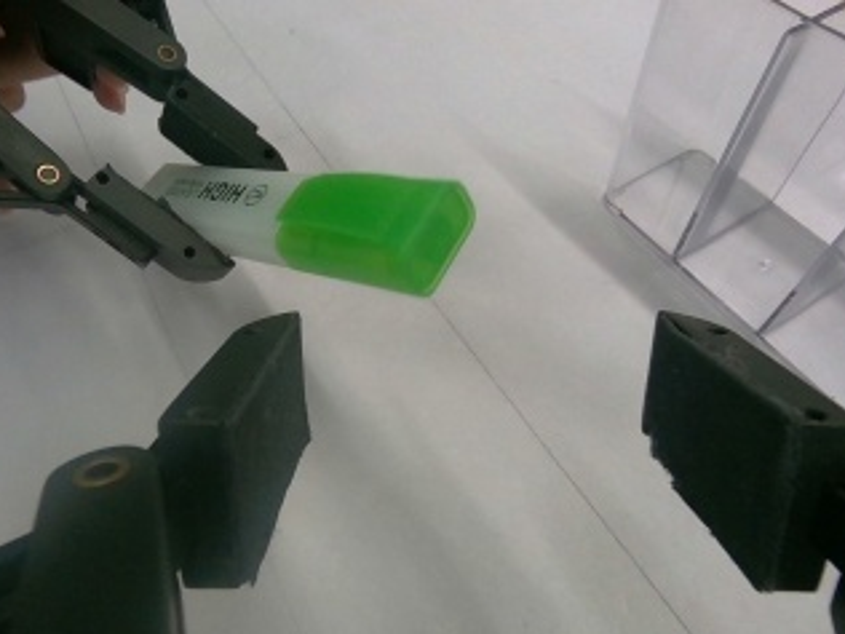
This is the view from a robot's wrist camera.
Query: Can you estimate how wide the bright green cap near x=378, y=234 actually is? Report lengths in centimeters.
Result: The width across the bright green cap near x=378, y=234 works out to 2 centimeters.
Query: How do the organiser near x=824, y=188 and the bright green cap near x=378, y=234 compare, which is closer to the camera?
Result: In the depth comparison of the organiser near x=824, y=188 and the bright green cap near x=378, y=234, the closer one is the bright green cap.
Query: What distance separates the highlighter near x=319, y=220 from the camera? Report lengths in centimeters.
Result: The range from the camera to the highlighter near x=319, y=220 is 13 centimeters.
